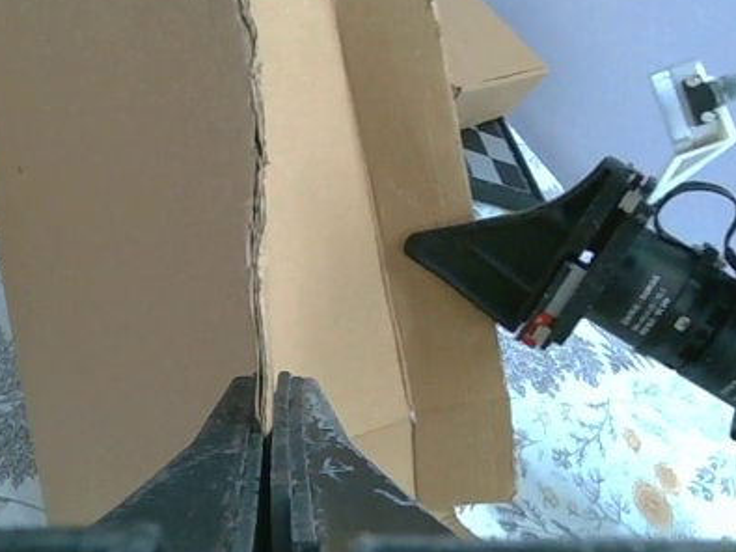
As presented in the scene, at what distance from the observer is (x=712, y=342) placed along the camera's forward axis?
0.403 m

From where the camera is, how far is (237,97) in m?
0.144

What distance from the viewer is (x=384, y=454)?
444 millimetres

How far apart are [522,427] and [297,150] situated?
275 millimetres

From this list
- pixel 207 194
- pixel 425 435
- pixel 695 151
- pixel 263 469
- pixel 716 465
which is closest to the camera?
pixel 263 469

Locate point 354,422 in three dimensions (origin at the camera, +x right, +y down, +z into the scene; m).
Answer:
(-0.008, 0.079, 0.432)

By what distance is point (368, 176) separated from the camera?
0.468 m

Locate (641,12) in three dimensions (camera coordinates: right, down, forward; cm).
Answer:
(26.2, -25.4, 80.4)

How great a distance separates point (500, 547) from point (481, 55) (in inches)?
29.01

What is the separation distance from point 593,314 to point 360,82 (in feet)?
0.597

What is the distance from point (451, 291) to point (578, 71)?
478 millimetres

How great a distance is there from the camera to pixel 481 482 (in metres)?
0.453

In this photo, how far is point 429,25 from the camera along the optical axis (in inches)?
17.84

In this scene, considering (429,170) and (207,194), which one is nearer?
(207,194)

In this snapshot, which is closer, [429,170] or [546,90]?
[429,170]

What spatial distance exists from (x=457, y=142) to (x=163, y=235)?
31.2cm

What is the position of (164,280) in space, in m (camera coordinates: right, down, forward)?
(-0.044, 0.001, 0.168)

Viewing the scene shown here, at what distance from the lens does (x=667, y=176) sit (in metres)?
0.402

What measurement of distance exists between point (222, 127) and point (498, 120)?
0.707 metres

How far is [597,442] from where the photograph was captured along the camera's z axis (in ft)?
2.031

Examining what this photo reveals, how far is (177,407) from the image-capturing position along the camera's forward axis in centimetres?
17.2

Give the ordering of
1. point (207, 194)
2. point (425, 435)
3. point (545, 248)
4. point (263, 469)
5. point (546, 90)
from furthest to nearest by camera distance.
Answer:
point (546, 90)
point (425, 435)
point (545, 248)
point (207, 194)
point (263, 469)

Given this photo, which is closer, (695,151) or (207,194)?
(207,194)
